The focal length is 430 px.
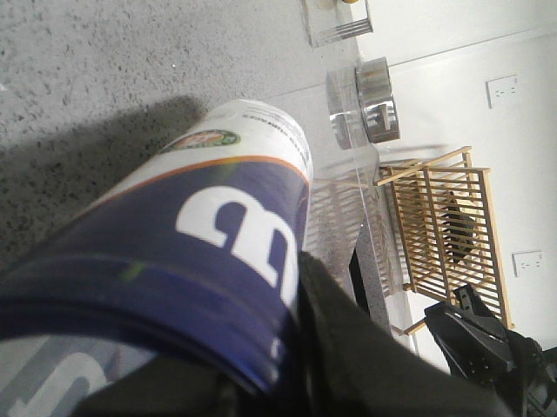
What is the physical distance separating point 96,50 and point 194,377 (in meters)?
0.171

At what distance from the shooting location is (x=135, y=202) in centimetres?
10.4

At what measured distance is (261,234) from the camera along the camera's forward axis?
106 mm

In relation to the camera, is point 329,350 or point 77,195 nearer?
point 329,350

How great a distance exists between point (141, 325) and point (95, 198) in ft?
0.392

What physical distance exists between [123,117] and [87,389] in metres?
0.118

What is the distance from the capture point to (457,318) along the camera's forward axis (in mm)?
361

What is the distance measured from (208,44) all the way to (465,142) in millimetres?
1469

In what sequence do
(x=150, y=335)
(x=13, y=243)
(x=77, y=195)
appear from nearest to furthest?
(x=150, y=335), (x=13, y=243), (x=77, y=195)

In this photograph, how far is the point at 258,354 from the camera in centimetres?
7.8

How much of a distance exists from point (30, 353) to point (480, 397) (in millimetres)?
130

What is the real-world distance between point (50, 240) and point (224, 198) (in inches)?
1.59

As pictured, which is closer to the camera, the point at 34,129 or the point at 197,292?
the point at 197,292

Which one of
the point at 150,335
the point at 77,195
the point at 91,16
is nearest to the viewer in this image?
the point at 150,335

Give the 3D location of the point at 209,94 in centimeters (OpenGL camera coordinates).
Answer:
(-4.8, 6.6, -29.6)

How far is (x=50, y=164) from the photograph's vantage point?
0.160 metres

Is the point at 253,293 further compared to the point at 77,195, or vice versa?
the point at 77,195

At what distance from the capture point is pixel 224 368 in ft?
0.238

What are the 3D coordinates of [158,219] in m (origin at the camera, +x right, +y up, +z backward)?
(-0.027, -0.007, -0.097)

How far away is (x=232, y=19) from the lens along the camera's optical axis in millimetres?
362

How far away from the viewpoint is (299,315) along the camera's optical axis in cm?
9.9

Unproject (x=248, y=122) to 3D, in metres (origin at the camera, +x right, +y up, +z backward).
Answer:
(-0.013, 0.028, -0.178)

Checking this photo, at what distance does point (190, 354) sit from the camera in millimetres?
73
